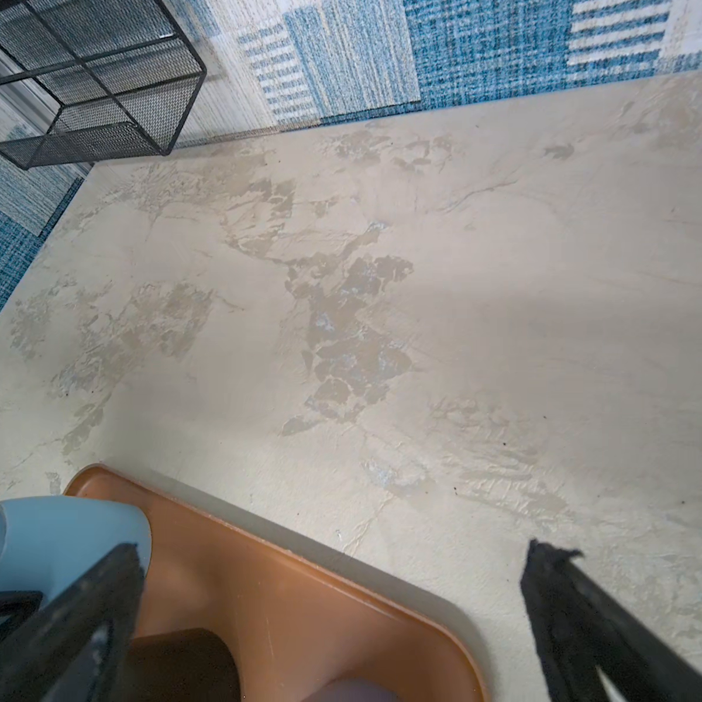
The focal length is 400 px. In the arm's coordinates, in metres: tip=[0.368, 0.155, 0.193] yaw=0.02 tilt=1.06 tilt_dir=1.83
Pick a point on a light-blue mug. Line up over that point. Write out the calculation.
Light-blue mug: pixel (30, 542)
Where the gripper would land: (446, 587)
Gap right in the image ≈ -0.238 m
Gap up in the image ≈ 0.024 m
Image right, in the arm's axes = (cos(yaw), sin(yaw)) = (cos(0.02), sin(0.02)) = (1.000, 0.020)
Image up, in the arm's axes = (-sin(yaw), cos(yaw)) = (-0.020, 1.000)
Move = gap right · image right + gap up · image up = -0.238 · (1.000, 0.020) + 0.024 · (-0.020, 1.000) = (-0.238, 0.019) m
Target = tip + move = (0.368, 0.155) + (-0.238, 0.019) = (0.130, 0.174) m
Length of the move = √((-0.238)² + 0.019²) = 0.239 m
Lined up already (within 0.02 m)? 0.239 ≥ 0.02, so no
